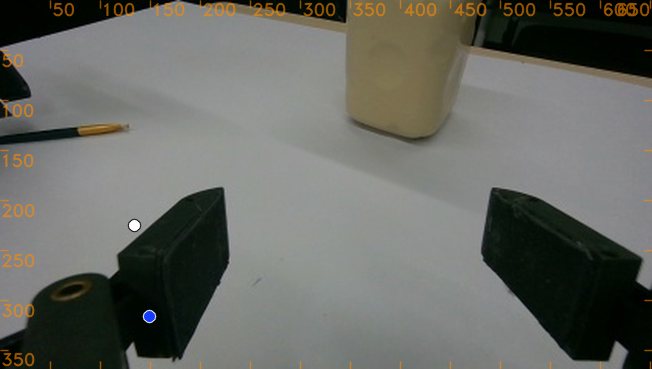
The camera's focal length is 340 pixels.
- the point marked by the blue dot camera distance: 7 cm.
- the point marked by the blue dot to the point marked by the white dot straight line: 17 cm.
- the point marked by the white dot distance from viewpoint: 22 cm.
